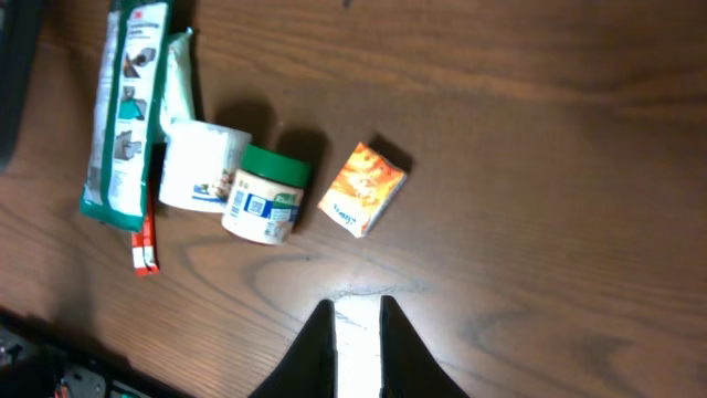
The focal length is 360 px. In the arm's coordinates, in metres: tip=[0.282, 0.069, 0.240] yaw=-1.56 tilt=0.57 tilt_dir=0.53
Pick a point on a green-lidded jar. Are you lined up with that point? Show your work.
Green-lidded jar: pixel (271, 178)
Going straight down, the gripper lands at: (433, 250)
Gap right in the image ≈ -0.134 m
Gap up in the image ≈ 0.063 m
Image right, in the arm's axes = (cos(yaw), sin(yaw)) = (cos(-1.56), sin(-1.56)) = (0.011, -1.000)
Image up, in the arm's axes = (-sin(yaw), cos(yaw)) = (1.000, 0.011)
Move = gap right × image right + gap up × image up = -0.134 × (0.011, -1.000) + 0.063 × (1.000, 0.011) = (0.062, 0.135) m
Target = tip + move = (0.282, 0.069) + (0.062, 0.135) = (0.344, 0.204) m
Distance to move = √(0.062² + 0.135²) = 0.149 m
Lined up (within 0.02 m)? 0.149 ≥ 0.02, so no
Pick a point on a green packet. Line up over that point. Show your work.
Green packet: pixel (134, 61)
Going straight down, the gripper lands at: (433, 250)
Gap right in the image ≈ -0.329 m
Gap up in the image ≈ 0.206 m
Image right, in the arm's axes = (cos(yaw), sin(yaw)) = (cos(-1.56), sin(-1.56)) = (0.011, -1.000)
Image up, in the arm's axes = (-sin(yaw), cos(yaw)) = (1.000, 0.011)
Move = gap right × image right + gap up × image up = -0.329 × (0.011, -1.000) + 0.206 × (1.000, 0.011) = (0.202, 0.331) m
Target = tip + move = (0.282, 0.069) + (0.202, 0.331) = (0.484, 0.400) m
Distance to move = √(0.202² + 0.331²) = 0.388 m
Lined up before moving (within 0.02 m)? 0.388 ≥ 0.02, so no
